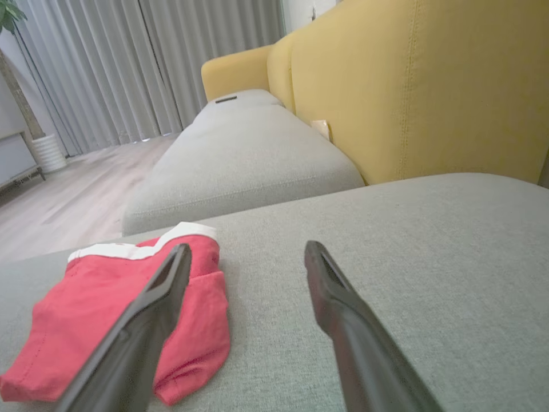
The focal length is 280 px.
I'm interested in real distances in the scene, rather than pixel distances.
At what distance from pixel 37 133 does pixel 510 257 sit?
3.829 m

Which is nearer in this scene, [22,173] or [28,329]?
[28,329]

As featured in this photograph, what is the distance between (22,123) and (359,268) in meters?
3.944

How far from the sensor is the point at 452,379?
166mm

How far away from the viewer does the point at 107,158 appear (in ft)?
9.725

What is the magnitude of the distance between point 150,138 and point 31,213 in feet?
6.669

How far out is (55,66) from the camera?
3.113 meters

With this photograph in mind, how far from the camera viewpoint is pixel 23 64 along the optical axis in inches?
115.55

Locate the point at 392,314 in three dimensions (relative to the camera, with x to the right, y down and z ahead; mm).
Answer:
(86, 80, 211)

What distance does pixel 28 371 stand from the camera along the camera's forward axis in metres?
0.164

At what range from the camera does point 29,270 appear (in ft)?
1.160

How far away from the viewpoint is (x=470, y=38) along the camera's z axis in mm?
464

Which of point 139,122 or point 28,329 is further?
point 139,122

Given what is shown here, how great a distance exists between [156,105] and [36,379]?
380.5cm

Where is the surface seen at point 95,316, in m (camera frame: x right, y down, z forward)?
(-0.135, 0.083, 0.193)

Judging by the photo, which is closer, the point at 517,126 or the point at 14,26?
the point at 517,126

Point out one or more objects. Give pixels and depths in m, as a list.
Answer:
- potted plant (44, 152): 2.738 m

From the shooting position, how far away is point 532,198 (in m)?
0.350
